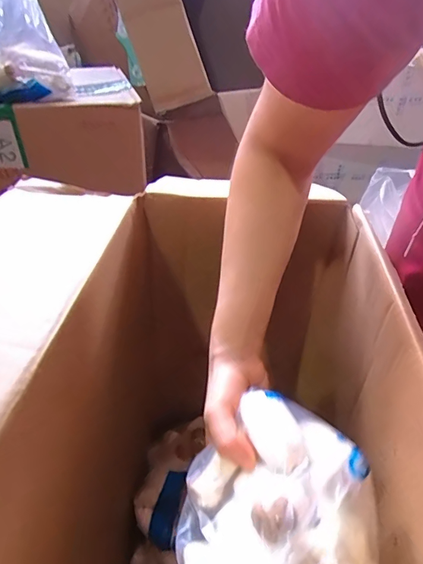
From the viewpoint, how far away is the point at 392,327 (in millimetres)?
340

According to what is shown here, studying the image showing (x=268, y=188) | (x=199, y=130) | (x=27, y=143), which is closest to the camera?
(x=268, y=188)

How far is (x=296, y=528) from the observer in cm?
25.1

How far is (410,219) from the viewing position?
1.656 feet

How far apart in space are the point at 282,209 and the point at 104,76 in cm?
64.6

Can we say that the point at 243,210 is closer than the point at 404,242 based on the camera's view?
Yes

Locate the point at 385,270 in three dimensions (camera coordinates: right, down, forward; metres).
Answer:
(0.162, -0.010, 0.362)

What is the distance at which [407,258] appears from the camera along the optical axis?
490 millimetres

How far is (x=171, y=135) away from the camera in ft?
3.271

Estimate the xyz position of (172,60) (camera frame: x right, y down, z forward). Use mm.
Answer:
(-88, -533, 1006)

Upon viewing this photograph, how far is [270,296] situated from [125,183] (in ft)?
1.695

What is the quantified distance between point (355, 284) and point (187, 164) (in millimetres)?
732

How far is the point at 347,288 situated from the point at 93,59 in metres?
0.989

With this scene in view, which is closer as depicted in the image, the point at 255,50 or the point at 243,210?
the point at 255,50

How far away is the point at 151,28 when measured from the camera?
36.18 inches

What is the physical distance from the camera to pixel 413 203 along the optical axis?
1.650ft

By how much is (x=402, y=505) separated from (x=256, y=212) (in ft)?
0.890

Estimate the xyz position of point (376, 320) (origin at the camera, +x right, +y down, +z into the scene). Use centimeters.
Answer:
(15.8, 3.7, 37.3)

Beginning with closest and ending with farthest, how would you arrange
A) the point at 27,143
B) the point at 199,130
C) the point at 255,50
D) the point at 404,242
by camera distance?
the point at 255,50 → the point at 404,242 → the point at 27,143 → the point at 199,130

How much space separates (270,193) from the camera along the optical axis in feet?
1.238

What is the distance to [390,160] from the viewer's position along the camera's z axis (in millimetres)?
1009

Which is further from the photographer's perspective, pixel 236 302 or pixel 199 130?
pixel 199 130

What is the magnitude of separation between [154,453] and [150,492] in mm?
149
